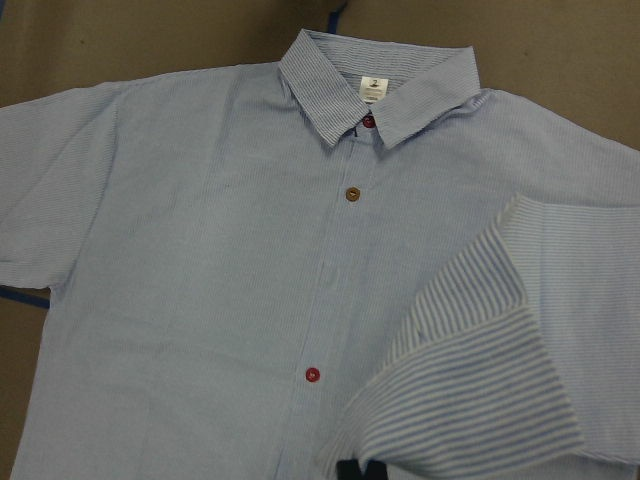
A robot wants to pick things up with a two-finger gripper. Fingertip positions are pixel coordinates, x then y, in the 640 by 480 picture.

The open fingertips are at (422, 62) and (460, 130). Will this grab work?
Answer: Yes

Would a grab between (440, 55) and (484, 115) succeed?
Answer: Yes

